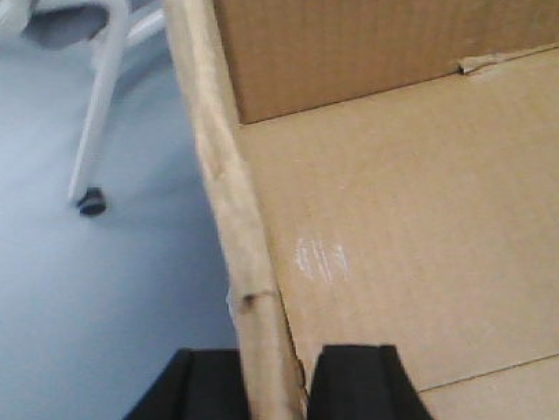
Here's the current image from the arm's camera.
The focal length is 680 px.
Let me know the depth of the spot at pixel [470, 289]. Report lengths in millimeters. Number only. 286
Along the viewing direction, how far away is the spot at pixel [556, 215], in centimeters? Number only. 29.9
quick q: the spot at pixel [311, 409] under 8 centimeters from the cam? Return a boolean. False
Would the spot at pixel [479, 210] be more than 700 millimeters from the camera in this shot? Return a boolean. False
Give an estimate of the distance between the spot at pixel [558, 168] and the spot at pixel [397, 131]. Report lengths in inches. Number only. 2.9
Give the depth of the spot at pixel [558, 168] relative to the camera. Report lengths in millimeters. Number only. 307
